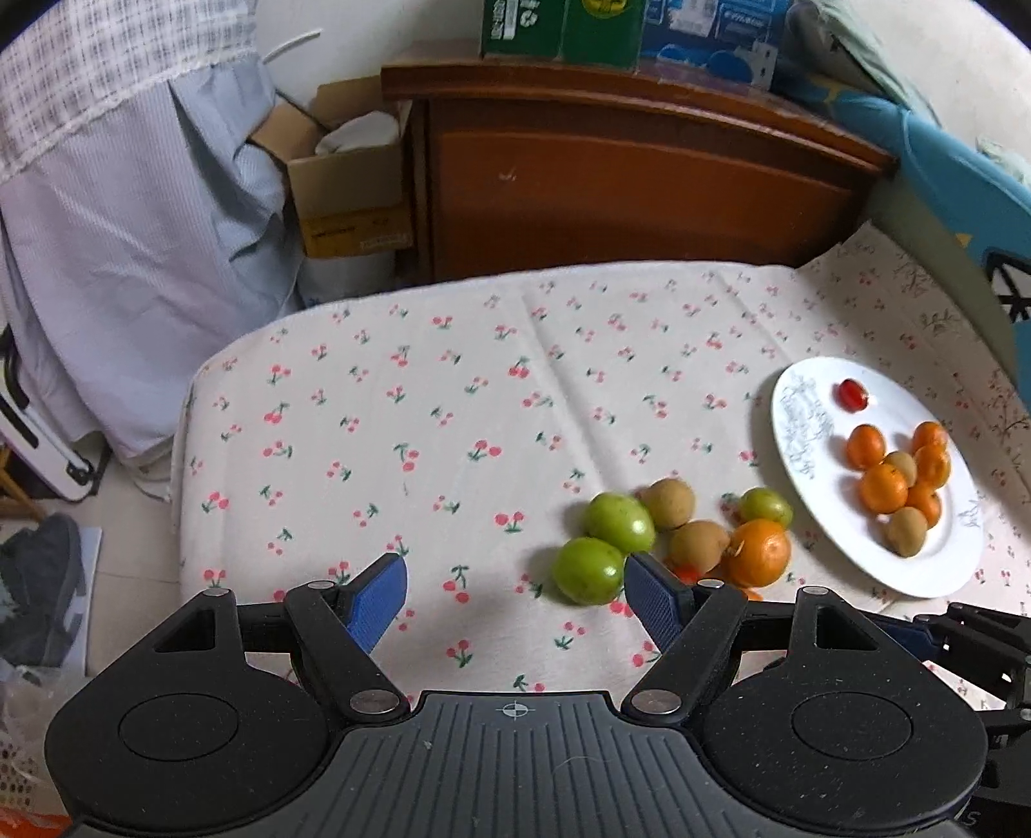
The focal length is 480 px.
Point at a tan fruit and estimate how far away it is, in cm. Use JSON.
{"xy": [667, 499], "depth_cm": 22.6}
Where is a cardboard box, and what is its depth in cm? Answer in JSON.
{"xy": [352, 205], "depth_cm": 45.3}
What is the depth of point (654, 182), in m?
0.356
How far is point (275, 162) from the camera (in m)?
0.406
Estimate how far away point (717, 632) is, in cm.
7.7
